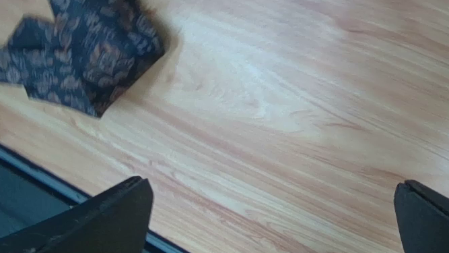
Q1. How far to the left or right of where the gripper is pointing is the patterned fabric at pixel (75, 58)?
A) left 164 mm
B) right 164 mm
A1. A)

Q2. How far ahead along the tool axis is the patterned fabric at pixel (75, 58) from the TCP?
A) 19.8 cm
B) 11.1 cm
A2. A)

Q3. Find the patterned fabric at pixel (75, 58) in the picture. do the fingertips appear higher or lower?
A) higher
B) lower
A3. B)

